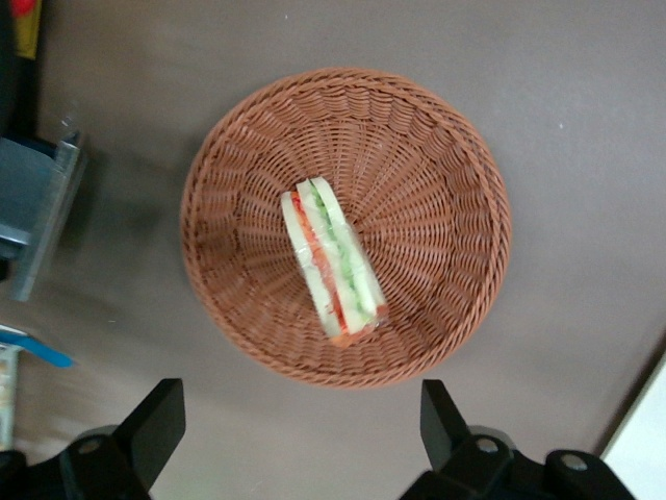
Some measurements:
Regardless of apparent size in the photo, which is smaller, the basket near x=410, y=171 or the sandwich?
The sandwich.
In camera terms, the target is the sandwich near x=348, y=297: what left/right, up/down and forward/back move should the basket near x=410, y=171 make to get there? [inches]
2.3 in left, 4.3 in down, 2.5 in back.
